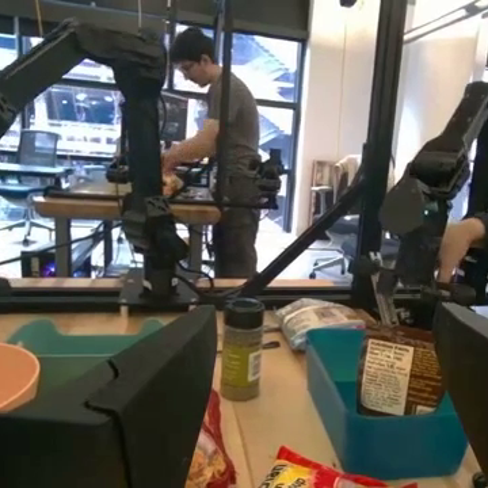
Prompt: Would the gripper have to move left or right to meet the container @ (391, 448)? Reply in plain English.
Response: Relative to the gripper, the container @ (391, 448) is on the right.

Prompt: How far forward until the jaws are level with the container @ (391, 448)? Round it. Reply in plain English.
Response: Along where the gripper points, the separation between its tips and the container @ (391, 448) is 0.19 m.

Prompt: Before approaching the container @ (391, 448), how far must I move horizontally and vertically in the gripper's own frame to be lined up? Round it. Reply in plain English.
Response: Aligning the claw with the container @ (391, 448) in the tool frame takes 0.07 m right and 0.23 m down.

